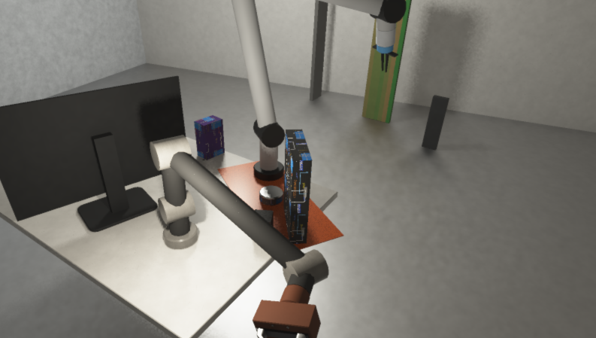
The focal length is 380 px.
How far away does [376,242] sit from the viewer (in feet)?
7.004

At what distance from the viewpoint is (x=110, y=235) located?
1176 mm

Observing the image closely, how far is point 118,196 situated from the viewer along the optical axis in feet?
4.085

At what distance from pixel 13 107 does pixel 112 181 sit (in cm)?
33.4

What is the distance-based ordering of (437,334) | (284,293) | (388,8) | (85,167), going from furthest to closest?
(437,334)
(388,8)
(85,167)
(284,293)

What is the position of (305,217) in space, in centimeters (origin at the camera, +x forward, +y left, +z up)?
(112.6, -2.2, -14.2)

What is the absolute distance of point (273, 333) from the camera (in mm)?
788

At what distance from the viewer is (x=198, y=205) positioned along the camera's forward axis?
4.361 ft

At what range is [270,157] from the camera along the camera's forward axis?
1.455 m

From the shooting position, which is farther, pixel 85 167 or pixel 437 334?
pixel 437 334

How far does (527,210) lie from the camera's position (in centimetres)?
246.4

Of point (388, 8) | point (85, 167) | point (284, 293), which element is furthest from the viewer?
point (388, 8)

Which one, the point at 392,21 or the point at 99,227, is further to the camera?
the point at 392,21

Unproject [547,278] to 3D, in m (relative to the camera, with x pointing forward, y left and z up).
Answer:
(1.946, -1.274, -0.557)

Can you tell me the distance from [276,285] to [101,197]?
890 mm

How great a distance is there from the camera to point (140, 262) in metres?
1.084

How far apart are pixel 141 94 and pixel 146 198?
369 millimetres

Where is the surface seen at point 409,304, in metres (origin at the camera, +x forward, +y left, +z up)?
(1.764, -0.519, -0.627)

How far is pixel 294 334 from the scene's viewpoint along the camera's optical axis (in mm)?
768

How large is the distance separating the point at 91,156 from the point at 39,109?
197mm

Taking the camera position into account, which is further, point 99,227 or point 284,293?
point 99,227

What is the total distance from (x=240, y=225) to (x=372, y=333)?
3.269 feet

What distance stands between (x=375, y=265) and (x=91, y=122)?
1.466 metres
